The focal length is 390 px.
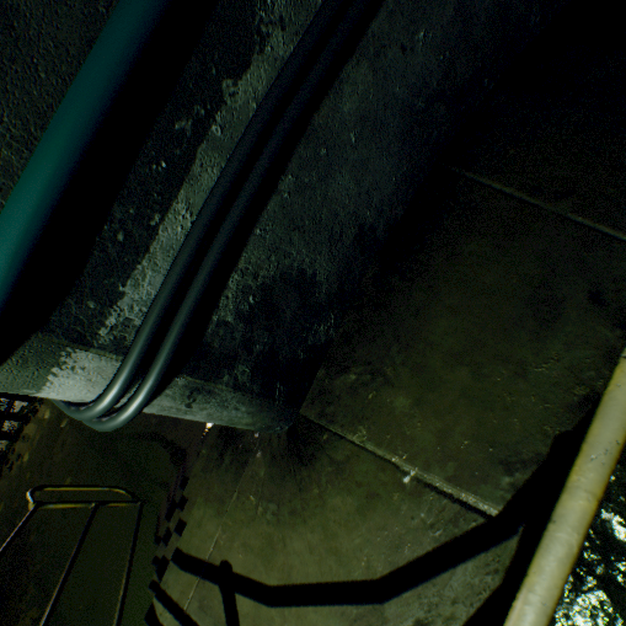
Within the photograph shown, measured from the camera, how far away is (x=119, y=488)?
399cm

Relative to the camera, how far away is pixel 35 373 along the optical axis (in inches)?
49.5

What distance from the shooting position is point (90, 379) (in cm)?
139

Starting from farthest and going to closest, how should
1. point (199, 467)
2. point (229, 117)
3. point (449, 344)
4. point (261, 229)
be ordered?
1. point (199, 467)
2. point (449, 344)
3. point (261, 229)
4. point (229, 117)

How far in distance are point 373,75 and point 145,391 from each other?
171 centimetres

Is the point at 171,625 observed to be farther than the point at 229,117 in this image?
Yes

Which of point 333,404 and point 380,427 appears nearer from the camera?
point 380,427

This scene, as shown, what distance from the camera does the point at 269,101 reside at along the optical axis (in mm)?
1521

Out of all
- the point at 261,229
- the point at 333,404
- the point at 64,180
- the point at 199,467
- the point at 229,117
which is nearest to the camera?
the point at 64,180

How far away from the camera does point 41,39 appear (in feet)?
3.46

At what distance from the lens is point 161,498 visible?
12.7ft

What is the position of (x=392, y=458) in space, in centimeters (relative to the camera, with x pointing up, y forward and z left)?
(-74, 193, -41)

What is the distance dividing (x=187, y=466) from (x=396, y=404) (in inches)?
89.7

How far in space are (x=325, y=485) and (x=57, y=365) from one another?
142 centimetres

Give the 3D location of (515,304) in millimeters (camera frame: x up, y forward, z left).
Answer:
(36, 1886, -984)

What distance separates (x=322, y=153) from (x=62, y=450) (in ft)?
18.7

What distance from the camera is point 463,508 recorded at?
1676mm

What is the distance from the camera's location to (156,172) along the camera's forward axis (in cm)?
136

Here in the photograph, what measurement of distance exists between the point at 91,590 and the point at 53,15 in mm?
5187

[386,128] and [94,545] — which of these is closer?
[386,128]

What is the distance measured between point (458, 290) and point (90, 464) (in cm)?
506

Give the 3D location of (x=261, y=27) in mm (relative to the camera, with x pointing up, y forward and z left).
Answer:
(994, 1459, 178)

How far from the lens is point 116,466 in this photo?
4475 mm
